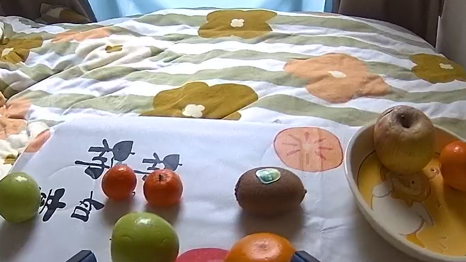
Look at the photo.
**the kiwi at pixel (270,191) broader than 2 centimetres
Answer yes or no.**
yes

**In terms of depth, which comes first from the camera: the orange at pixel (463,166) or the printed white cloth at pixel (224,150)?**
the orange

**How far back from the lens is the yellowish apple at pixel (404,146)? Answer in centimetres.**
28.5 centimetres

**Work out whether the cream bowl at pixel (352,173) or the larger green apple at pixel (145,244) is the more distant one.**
the cream bowl

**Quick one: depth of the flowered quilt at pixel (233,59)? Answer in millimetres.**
949 millimetres

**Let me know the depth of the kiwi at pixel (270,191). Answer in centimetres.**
29.3 centimetres

